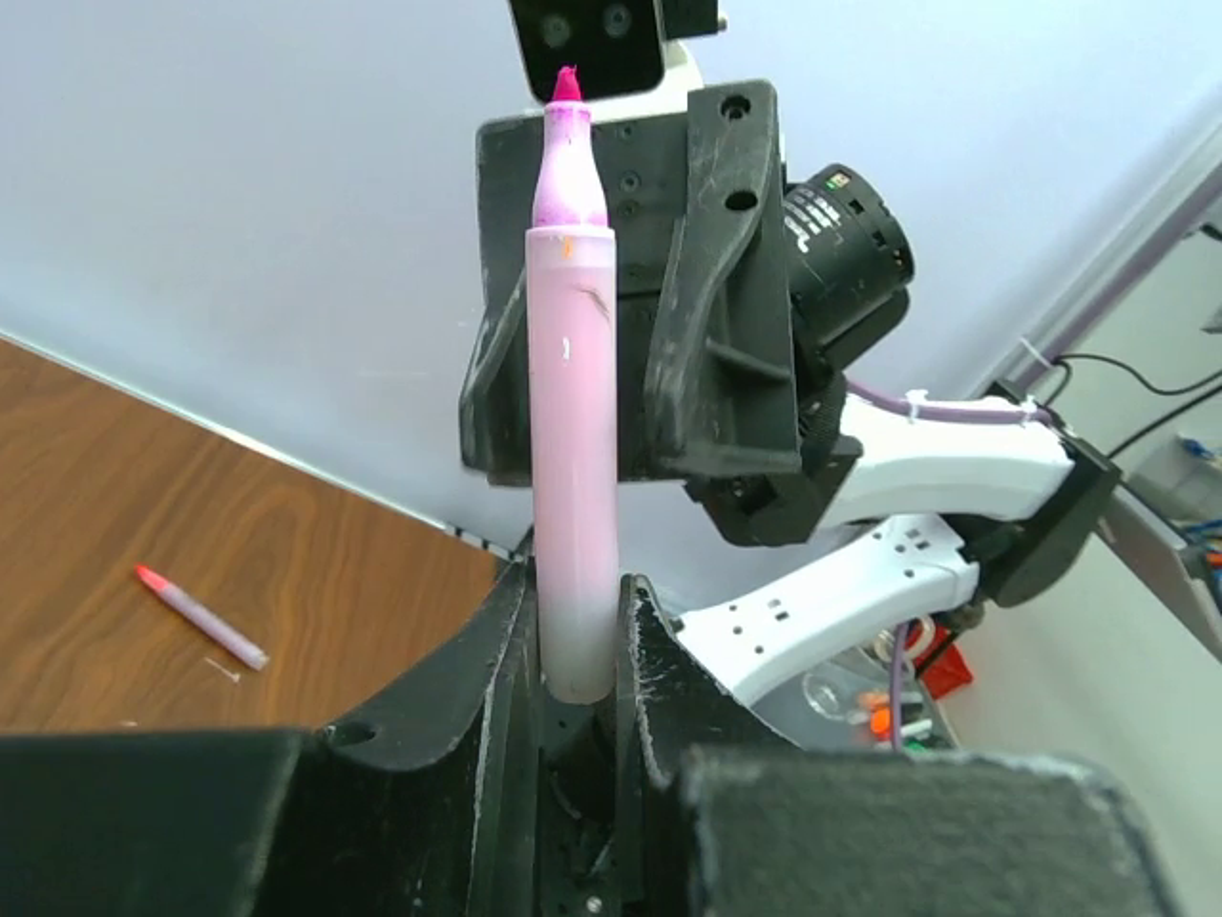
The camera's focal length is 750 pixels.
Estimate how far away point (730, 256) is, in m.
0.157
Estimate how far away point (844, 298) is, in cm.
27.3
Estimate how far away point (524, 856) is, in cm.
9.7
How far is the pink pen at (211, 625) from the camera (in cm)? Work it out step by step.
True size ≈ 10.4 cm
Edges: (136, 569), (264, 665)
Apparent size = √((264 − 136)² + (665 − 569)²) = 160 px
Depth = focal length × true size / apparent size = 750 × 10.4 / 160 = 48.8 cm
